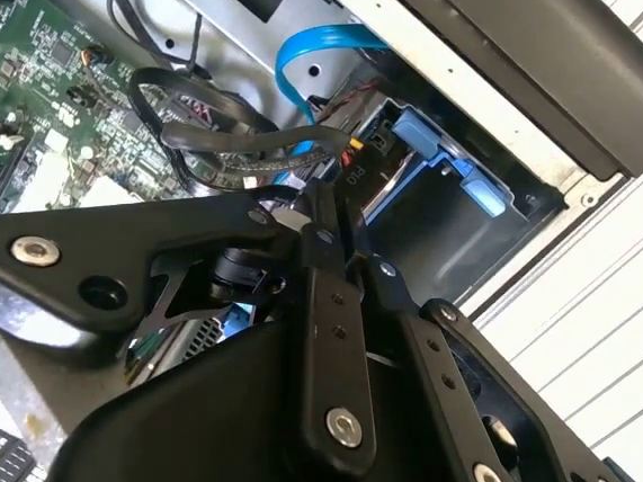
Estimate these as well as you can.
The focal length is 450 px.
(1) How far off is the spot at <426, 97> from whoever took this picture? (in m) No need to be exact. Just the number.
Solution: 0.15
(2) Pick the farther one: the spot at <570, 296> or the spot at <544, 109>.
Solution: spot at <570, 296>
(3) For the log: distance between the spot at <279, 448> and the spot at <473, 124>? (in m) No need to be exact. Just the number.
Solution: 0.12
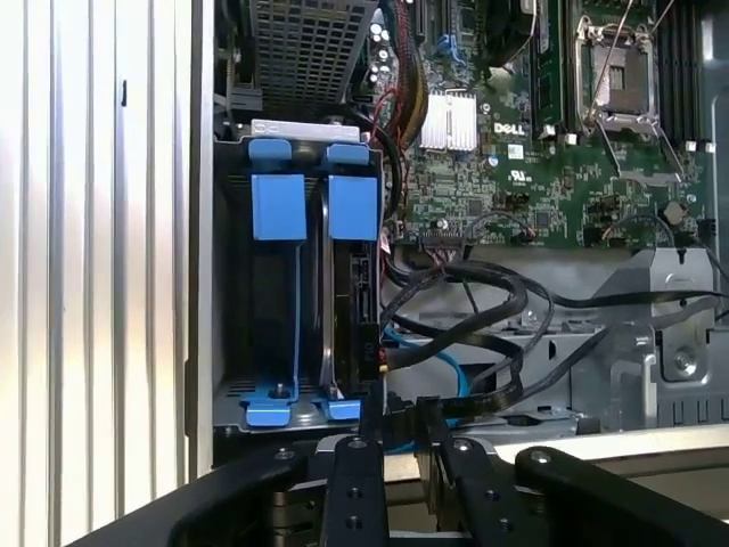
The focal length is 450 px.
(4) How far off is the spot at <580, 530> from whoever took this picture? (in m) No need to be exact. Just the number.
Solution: 0.09
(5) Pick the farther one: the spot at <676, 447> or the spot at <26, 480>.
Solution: spot at <26, 480>
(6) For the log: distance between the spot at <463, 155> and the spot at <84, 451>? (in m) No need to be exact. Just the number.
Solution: 0.34
